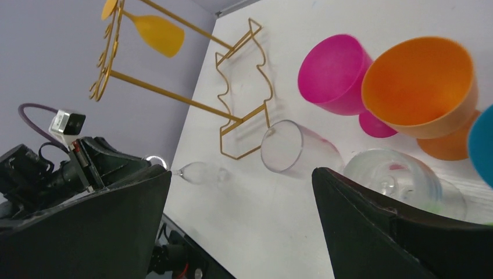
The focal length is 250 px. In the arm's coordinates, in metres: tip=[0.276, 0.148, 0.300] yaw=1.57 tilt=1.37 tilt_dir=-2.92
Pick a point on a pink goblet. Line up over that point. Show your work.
Pink goblet: at (338, 61)
Where the gripper would land: (403, 211)
Error right in the image ≈ 0.003 m
Error up in the image ≈ 0.172 m
Image right, in the arm's axes = (cos(yaw), sin(yaw)) = (cos(1.57), sin(1.57)) = (0.001, 1.000)
Image up, in the arm's axes = (-sin(yaw), cos(yaw)) = (-1.000, 0.001)
Move = error right · image right + error up · image up = 0.003 · (0.001, 1.000) + 0.172 · (-1.000, 0.001) = (-0.172, 0.003) m
Goal = tip + move = (0.276, 0.148) + (-0.172, 0.003) = (0.104, 0.151) m
Length of the move = √((-0.172)² + 0.003²) = 0.172 m
Lined up to begin with (within 0.02 m)? 0.172 ≥ 0.02, so no
